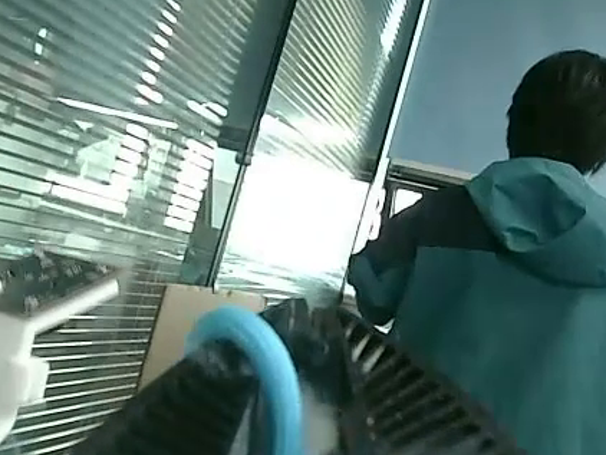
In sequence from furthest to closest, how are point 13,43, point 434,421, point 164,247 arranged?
point 164,247 → point 13,43 → point 434,421

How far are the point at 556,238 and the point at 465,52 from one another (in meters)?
1.270

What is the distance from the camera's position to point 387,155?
2111 millimetres

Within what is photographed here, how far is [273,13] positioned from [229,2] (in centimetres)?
15.5

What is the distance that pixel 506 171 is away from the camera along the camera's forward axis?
3.424 feet

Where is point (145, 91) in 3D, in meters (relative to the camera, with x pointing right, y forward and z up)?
(-0.271, 1.140, 0.236)

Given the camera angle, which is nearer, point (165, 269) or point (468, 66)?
point (165, 269)

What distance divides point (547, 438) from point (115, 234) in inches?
30.78

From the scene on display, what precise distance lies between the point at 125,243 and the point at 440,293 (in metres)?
0.561

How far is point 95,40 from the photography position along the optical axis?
1028 mm

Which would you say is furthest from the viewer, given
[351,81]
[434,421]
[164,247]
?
[351,81]

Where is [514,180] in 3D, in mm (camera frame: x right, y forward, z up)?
(342, 1025, 77)

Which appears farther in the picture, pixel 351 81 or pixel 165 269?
pixel 351 81

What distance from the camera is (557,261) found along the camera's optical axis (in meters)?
0.971

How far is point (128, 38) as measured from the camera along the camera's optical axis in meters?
1.081

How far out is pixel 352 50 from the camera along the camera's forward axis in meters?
1.755

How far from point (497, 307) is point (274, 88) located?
0.741 meters

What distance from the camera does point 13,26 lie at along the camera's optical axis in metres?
0.906

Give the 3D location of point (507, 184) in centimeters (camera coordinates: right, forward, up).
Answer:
(33.3, 103.2, 7.0)

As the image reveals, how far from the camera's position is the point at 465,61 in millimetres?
2075

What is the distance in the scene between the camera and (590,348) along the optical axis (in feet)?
3.190

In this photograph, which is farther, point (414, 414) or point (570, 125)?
point (570, 125)

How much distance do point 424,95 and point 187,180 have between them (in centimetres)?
108.6
